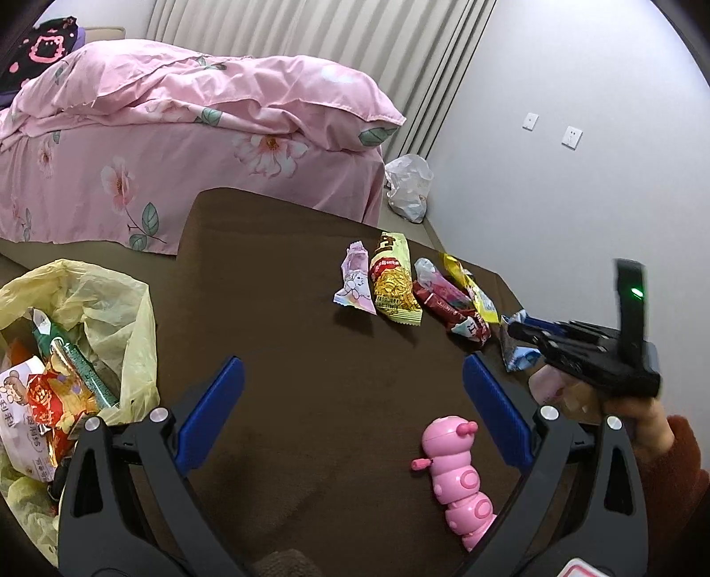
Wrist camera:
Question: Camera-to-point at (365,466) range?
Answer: 142 mm

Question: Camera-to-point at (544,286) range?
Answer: 834 mm

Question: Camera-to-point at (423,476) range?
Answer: 147 mm

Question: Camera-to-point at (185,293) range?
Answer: 178 mm

